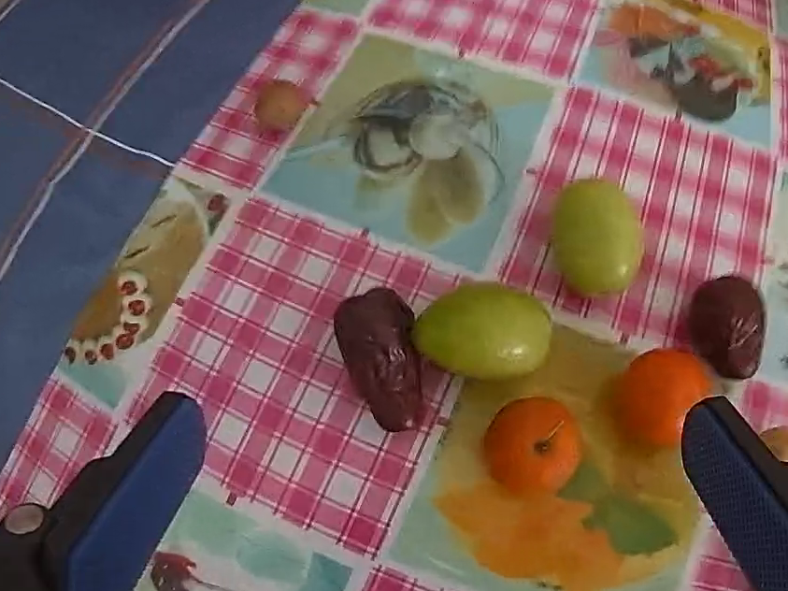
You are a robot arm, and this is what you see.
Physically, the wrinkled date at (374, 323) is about 53 mm in length.
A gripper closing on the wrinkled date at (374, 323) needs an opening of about 27 mm.
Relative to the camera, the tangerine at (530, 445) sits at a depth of 185 mm.
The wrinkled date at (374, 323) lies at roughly 203 mm from the camera.
